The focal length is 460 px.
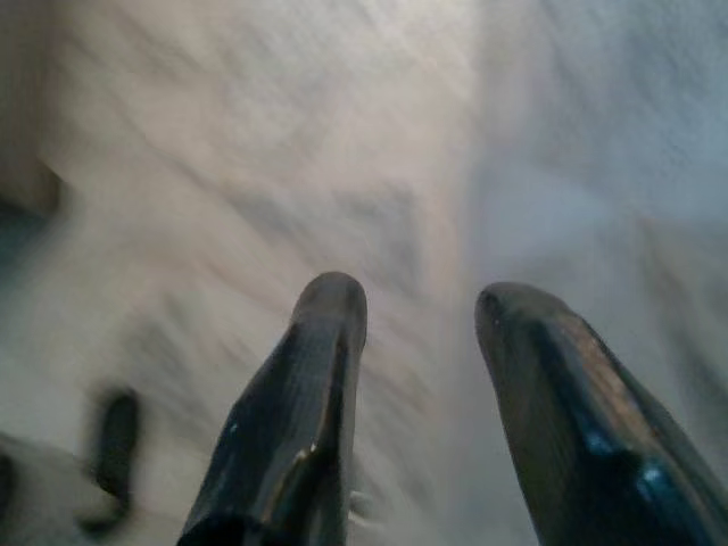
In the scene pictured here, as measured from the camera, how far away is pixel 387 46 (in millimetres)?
708

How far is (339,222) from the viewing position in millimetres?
681

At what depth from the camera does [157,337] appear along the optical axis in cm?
67.9

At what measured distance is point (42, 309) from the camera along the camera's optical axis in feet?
2.613

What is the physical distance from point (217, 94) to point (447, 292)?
18.37 inches

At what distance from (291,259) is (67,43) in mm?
646

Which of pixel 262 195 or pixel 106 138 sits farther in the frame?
pixel 106 138

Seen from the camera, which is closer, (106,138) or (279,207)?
(279,207)

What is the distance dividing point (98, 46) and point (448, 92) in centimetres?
66.1

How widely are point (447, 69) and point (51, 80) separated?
731 millimetres

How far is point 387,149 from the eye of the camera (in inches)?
27.34

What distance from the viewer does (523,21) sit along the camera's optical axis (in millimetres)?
726

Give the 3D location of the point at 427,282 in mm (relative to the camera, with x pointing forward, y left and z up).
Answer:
(680, -92, -22)

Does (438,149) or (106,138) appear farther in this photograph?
(106,138)

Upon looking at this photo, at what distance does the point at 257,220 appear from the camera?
0.677 meters

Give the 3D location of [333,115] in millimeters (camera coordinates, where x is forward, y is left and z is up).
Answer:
(693, 46, 229)

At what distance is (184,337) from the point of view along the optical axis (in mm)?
669

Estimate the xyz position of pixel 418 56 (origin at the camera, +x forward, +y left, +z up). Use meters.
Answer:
(0.709, -0.083, 0.326)

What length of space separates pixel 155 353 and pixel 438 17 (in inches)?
26.24

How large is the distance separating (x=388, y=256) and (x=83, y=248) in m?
0.540

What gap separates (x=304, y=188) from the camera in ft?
2.238
